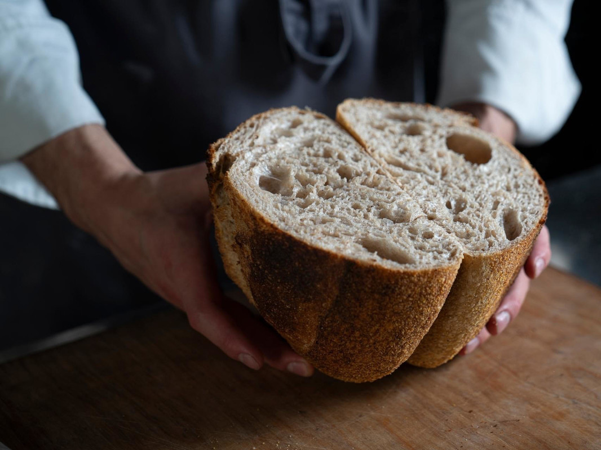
**Please tell me whether the bread loaf seen at column 372, row 229 or point column 121, row 21 is farther from the camera.**
point column 121, row 21

**Please tell me whether point column 274, row 297 or point column 183, row 29 is farther from the camera.**
point column 183, row 29

**How far away does point column 62, row 70 sit from the point where this was shot in inches? Round it. Digits only.**
27

**Report the point-to-point distance between point column 121, row 21 and the bread loaf seen at column 372, row 229. (in inches) Round it. Digits only.**
12

